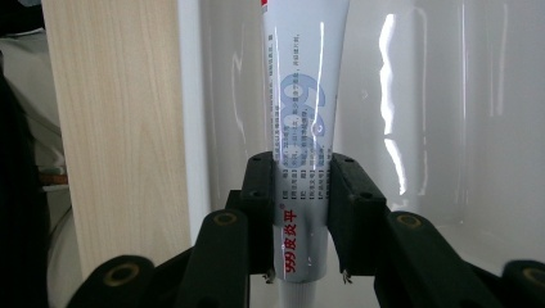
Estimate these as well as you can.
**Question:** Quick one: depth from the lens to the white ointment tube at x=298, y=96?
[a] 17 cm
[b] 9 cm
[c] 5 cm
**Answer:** [b]

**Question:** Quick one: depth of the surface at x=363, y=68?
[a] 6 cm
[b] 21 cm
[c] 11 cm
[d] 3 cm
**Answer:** [b]

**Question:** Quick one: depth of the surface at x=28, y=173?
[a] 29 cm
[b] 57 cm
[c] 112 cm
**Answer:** [a]

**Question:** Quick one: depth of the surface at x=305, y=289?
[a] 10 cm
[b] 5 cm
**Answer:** [a]

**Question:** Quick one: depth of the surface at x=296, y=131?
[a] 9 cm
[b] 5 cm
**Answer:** [a]

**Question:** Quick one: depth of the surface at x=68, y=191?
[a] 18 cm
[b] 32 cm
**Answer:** [b]

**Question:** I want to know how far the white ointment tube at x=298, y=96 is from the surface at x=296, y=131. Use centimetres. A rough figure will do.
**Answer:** 1 cm

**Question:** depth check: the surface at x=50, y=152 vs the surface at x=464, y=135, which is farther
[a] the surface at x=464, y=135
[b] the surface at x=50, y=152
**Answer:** [b]

